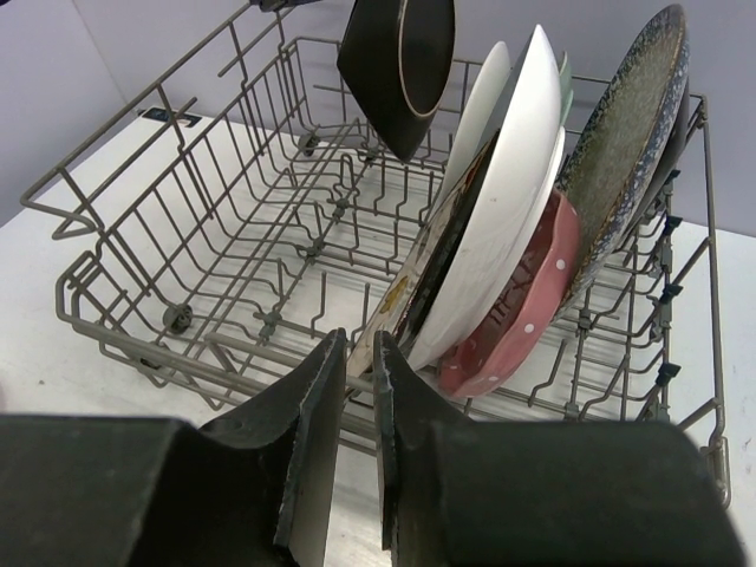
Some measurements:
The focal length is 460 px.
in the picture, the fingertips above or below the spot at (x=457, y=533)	Above
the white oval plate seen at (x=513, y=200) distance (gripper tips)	11.4 cm
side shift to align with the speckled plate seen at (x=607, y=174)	Right 19.2 cm
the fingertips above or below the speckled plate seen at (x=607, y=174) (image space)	Below
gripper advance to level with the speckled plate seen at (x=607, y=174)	23.0 cm
